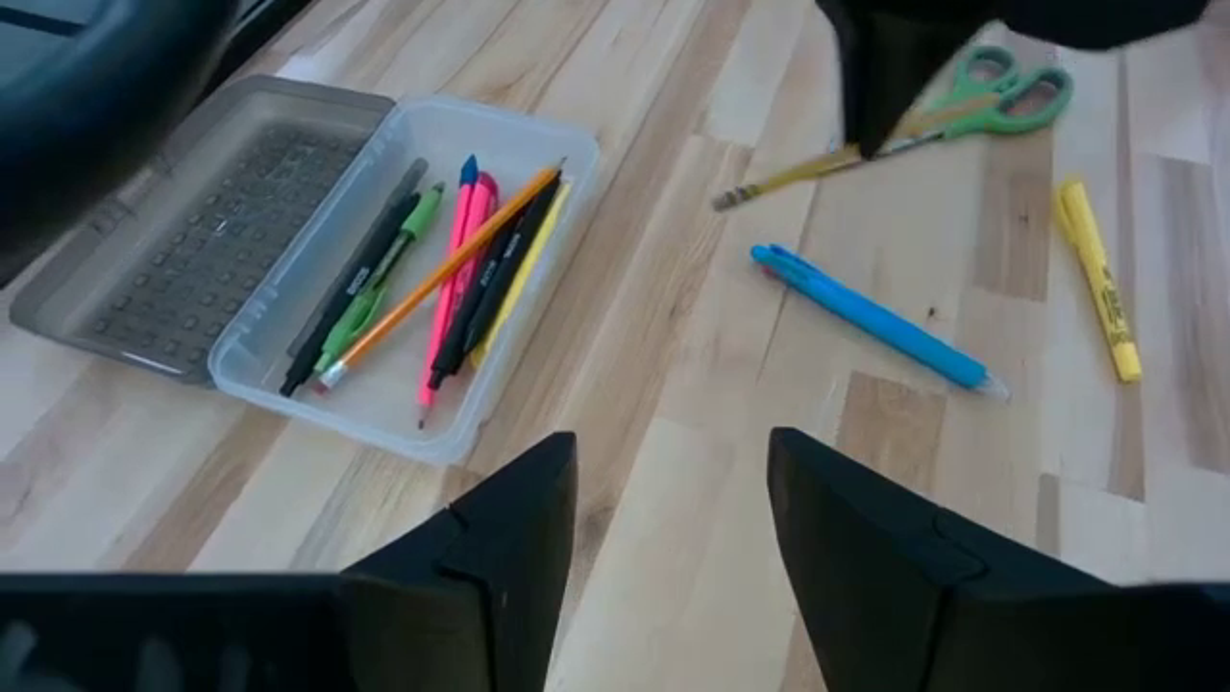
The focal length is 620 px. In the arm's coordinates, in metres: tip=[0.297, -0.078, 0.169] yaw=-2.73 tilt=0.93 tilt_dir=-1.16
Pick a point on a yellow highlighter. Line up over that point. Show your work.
Yellow highlighter: pixel (1073, 212)
Spot straight below the gripper: (646, 634)
Gap right in the picture: about 0.250 m
Gap up in the picture: about 0.216 m
Picture right, in the arm's axes = (cos(yaw), sin(yaw)) = (cos(-2.73), sin(-2.73)) = (-0.916, -0.400)
Picture up, in the arm's axes = (-sin(yaw), cos(yaw)) = (0.400, -0.916)
Move = gap right * picture right + gap up * picture up = 0.250 * (-0.916, -0.400) + 0.216 * (0.400, -0.916) = (-0.143, -0.298) m
New position = tip + move = (0.297, -0.078) + (-0.143, -0.298) = (0.154, -0.376) m
Distance to move = sqrt((-0.143)^2 + (-0.298)^2) = 0.331 m
Lined up before the move (within 0.02 m)? 0.331 >= 0.02, so no
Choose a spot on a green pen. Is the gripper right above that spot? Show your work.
Green pen: pixel (352, 325)
Spot straight below the gripper: (646, 634)
Gap right in the picture: about -0.155 m
Gap up in the picture: about 0.153 m
Picture right, in the arm's axes = (cos(yaw), sin(yaw)) = (cos(-2.73), sin(-2.73)) = (-0.916, -0.400)
Picture up, in the arm's axes = (-sin(yaw), cos(yaw)) = (0.400, -0.916)
Move = gap right * picture right + gap up * picture up = -0.155 * (-0.916, -0.400) + 0.153 * (0.400, -0.916) = (0.203, -0.078) m
New position = tip + move = (0.297, -0.078) + (0.203, -0.078) = (0.500, -0.156) m
Distance to move = sqrt(0.203^2 + (-0.078)^2) = 0.217 m
Lined up (within 0.02 m)? 0.217 >= 0.02, so no
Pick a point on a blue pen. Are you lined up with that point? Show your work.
Blue pen: pixel (869, 316)
Spot straight below the gripper: (646, 634)
Gap right in the picture: about 0.119 m
Gap up in the picture: about 0.149 m
Picture right, in the arm's axes = (cos(yaw), sin(yaw)) = (cos(-2.73), sin(-2.73)) = (-0.916, -0.400)
Picture up, in the arm's axes = (-sin(yaw), cos(yaw)) = (0.400, -0.916)
Move = gap right * picture right + gap up * picture up = 0.119 * (-0.916, -0.400) + 0.149 * (0.400, -0.916) = (-0.049, -0.184) m
New position = tip + move = (0.297, -0.078) + (-0.049, -0.184) = (0.248, -0.262) m
Distance to move = sqrt((-0.049)^2 + (-0.184)^2) = 0.190 m
Lined up (within 0.02 m)? 0.190 >= 0.02, so no
